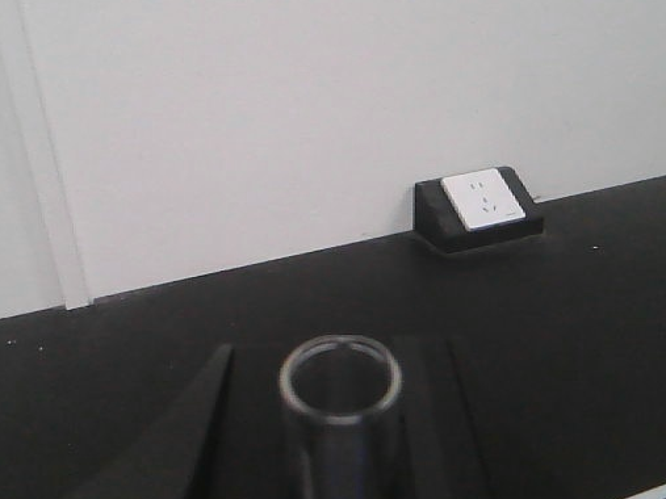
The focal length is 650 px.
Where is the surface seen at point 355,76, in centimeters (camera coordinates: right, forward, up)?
(2.7, 76.1, 20.4)

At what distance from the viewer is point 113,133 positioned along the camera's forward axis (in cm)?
68.8

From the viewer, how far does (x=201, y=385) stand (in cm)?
10.4

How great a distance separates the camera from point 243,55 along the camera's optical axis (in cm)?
70.6

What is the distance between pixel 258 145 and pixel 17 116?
24.8 cm

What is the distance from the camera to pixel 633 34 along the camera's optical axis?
88.3 cm

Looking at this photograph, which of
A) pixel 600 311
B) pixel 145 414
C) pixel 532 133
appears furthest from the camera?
pixel 532 133

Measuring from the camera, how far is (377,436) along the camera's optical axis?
86 mm

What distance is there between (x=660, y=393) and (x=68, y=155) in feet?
1.98

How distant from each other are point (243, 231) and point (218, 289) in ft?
0.26

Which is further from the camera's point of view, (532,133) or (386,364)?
(532,133)

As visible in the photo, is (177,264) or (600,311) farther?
(177,264)

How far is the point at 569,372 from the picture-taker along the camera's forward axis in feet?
1.91

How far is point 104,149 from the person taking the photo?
690mm

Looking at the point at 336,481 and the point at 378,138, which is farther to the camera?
the point at 378,138

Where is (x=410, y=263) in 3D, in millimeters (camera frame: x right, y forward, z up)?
(94, 787, -17)

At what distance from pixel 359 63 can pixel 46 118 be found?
0.35 metres

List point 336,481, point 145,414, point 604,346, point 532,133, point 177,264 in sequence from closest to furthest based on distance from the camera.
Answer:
point 336,481 < point 145,414 < point 604,346 < point 177,264 < point 532,133

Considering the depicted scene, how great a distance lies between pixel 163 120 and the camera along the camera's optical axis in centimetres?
70.1

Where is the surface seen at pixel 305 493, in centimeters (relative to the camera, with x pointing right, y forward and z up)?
(-0.4, 8.9, -3.3)

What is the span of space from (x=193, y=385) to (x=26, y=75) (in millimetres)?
626

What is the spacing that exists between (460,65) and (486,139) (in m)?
0.11

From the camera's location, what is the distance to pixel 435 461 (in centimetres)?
8.9
